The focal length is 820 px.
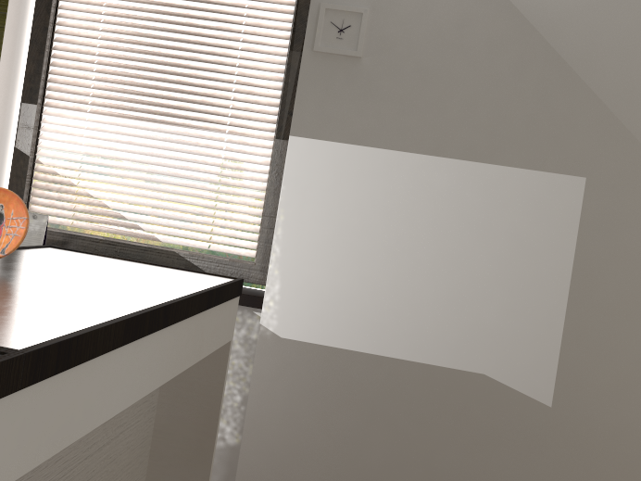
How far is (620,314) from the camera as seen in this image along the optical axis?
2967mm

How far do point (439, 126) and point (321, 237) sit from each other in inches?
23.6

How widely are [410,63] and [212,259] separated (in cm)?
114

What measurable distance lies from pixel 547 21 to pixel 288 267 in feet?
4.28

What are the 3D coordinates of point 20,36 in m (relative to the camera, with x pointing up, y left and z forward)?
(0.86, 1.27, 3.46)

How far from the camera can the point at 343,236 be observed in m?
3.08

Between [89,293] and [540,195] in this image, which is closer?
[89,293]

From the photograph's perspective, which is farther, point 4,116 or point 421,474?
point 4,116

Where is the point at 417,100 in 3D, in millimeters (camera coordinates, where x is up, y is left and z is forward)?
(517, -357, 3032)

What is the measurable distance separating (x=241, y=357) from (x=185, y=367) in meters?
1.19

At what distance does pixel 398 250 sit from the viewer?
3.05 meters

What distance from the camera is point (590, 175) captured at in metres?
2.97

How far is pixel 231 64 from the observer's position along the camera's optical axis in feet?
11.2

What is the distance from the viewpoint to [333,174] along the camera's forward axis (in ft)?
10.1

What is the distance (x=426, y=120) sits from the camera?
3.03 meters

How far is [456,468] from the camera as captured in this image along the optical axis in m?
3.05

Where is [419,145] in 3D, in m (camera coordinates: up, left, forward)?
(0.35, -0.36, 3.03)

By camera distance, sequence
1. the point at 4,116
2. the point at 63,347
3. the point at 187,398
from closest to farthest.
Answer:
1. the point at 63,347
2. the point at 187,398
3. the point at 4,116

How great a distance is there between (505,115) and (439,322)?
80 cm

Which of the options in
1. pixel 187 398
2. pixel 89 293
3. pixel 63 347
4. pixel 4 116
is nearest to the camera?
pixel 63 347

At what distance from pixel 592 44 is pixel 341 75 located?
91 centimetres

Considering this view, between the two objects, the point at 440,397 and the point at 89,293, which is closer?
the point at 89,293

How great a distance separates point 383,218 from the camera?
306cm
